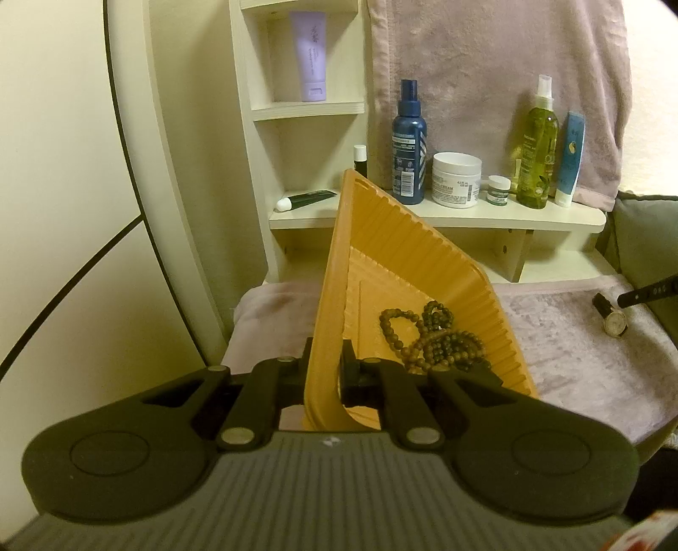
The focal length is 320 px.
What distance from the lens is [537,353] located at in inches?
11.18

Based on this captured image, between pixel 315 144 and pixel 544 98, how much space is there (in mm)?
317

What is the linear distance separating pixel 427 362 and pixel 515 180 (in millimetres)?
305

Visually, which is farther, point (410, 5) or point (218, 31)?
point (218, 31)

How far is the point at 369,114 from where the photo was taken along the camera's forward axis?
37.2 cm

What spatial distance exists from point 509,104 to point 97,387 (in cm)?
65.0

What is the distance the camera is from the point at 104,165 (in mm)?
322

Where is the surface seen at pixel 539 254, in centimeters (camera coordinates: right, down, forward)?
(34.8, -2.4, 44.5)

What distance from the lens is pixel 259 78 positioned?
0.309m

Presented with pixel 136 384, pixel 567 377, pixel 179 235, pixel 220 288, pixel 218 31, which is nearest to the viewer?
pixel 567 377

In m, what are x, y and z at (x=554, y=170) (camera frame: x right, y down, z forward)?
(0.329, -0.147, 0.363)

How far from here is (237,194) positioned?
0.455 m

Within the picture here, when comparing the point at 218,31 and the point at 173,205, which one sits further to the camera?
the point at 173,205

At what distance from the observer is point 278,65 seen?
0.340 metres

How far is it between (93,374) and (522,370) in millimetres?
465

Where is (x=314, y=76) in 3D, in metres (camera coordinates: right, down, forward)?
(-0.020, -0.212, 0.298)

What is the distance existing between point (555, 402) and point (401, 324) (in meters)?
0.182

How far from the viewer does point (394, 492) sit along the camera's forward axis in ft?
0.143

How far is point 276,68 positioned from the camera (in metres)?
0.342

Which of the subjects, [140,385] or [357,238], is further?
[140,385]

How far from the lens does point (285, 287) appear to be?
40.3cm

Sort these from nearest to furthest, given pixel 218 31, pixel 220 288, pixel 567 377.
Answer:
pixel 567 377 → pixel 218 31 → pixel 220 288

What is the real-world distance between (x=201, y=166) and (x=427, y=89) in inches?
13.24
